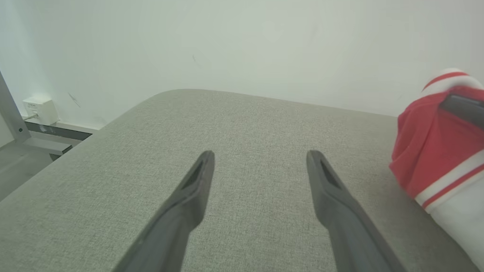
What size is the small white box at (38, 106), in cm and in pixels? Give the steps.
True span ~ 10.2 cm
Edge pixels: (35, 97), (46, 124)
Span in pixels = sqrt((46 - 35)**2 + (124 - 97)**2) = 29 px
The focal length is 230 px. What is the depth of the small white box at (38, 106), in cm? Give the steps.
Distance from the camera = focal length * true span / span in pixels = 230 * 10.2 / 29 = 80.9 cm
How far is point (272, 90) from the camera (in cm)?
65.9
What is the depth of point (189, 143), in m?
0.318
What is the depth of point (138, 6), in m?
0.599
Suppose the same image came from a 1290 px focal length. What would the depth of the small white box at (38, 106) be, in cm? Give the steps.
Distance from the camera = focal length * true span / span in pixels = 1290 * 10.2 / 29 = 453.7 cm
